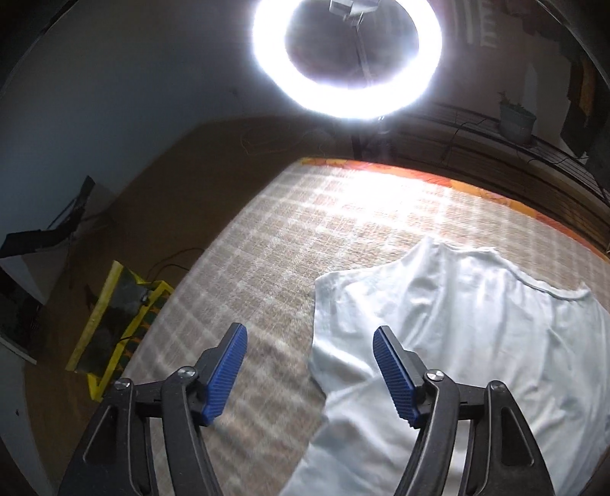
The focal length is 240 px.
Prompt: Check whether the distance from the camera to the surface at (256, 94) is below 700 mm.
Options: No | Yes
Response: No

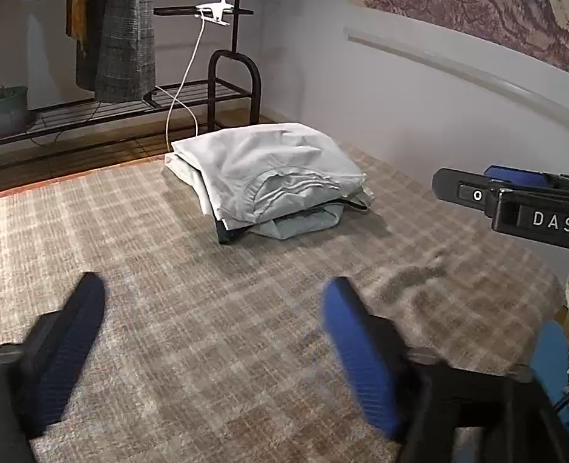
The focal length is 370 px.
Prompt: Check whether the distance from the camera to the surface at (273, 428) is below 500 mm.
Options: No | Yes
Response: Yes

